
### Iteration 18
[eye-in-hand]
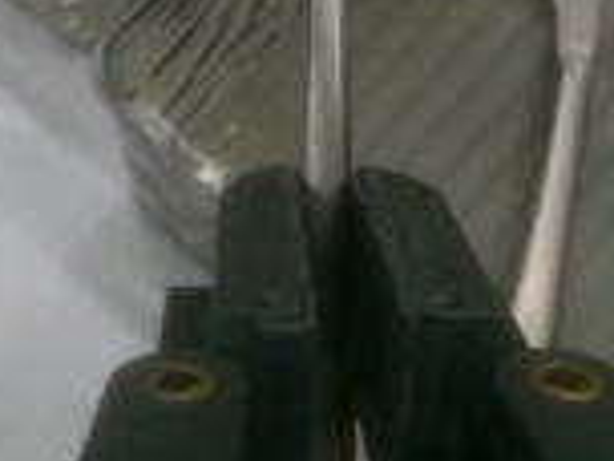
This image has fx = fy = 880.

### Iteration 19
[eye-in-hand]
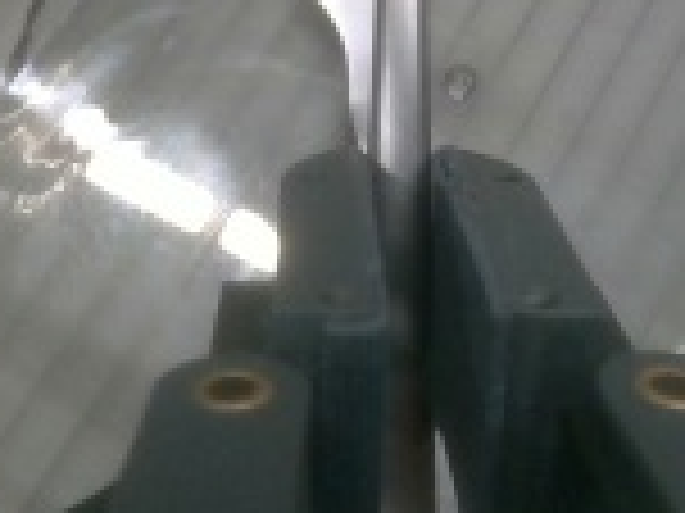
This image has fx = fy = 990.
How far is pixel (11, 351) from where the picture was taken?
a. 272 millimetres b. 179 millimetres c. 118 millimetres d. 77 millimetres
b.
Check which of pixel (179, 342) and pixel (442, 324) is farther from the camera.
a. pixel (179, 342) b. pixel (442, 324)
a.
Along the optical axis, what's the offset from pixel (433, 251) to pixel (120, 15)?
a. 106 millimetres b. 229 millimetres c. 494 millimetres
a.
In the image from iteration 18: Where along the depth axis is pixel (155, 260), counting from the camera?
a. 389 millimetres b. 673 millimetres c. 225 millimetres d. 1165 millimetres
c.
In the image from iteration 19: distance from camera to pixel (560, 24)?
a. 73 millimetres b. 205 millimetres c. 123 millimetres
b.
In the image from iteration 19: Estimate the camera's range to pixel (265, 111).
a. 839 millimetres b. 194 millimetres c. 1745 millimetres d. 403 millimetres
b.
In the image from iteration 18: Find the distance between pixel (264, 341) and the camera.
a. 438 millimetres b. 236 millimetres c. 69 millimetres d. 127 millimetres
c.
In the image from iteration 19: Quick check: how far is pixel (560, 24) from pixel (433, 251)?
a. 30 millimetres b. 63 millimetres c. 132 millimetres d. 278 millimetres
c.
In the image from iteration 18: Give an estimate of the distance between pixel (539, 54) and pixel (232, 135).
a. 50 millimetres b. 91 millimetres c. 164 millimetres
b.
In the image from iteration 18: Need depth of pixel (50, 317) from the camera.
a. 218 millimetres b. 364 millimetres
a.
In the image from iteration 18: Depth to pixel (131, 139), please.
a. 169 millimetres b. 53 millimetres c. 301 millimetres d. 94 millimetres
a.
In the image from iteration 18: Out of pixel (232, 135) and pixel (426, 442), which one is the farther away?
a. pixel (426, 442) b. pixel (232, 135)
b.
